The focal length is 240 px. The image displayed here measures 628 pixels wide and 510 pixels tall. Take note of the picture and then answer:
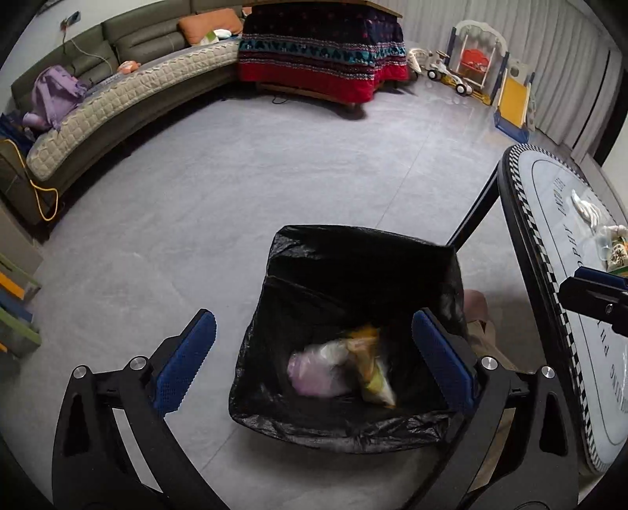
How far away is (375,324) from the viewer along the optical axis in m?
0.500

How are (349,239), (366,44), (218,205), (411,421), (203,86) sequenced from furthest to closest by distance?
(203,86)
(366,44)
(218,205)
(349,239)
(411,421)

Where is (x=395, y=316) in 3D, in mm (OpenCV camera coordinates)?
(167, 140, 477)

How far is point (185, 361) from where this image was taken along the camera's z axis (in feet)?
0.249

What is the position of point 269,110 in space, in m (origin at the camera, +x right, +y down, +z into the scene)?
(-0.264, -0.794, 1.199)

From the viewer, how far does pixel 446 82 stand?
2.067 metres

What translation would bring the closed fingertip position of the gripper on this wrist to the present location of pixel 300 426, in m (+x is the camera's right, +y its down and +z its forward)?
(-0.021, 0.210, 0.142)

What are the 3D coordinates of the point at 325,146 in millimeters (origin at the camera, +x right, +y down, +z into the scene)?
(45, -451, 991)

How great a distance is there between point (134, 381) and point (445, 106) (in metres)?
2.275

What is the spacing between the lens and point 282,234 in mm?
431

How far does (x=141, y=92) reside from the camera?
2.474 ft

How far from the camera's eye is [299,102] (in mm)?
1273

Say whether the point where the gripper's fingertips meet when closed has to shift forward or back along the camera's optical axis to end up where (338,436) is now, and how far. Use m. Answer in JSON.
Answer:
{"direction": "forward", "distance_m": 0.128}

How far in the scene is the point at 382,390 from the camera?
1.314 ft

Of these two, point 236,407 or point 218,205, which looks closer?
point 236,407

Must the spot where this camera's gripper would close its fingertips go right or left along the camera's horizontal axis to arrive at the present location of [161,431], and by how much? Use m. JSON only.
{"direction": "left", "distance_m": 0.039}

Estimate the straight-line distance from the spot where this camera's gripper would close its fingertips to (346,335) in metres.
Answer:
0.397

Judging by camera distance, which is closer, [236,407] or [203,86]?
[236,407]

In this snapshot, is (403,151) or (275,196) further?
(403,151)

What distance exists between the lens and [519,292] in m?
0.633

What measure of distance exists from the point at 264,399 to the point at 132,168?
3.927 ft

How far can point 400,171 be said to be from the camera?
0.921 meters

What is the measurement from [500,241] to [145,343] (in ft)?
4.071

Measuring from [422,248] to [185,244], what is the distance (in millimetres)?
646

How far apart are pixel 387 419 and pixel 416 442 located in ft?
0.211

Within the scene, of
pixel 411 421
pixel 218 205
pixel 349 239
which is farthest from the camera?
pixel 218 205

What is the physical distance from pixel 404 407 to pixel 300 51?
5.006 ft
